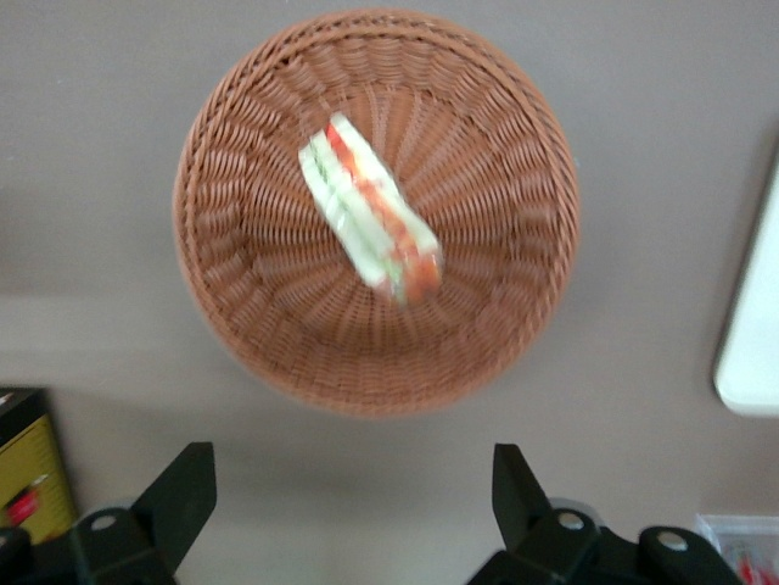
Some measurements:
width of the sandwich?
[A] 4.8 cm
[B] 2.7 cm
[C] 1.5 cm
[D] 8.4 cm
[A] 4.8 cm
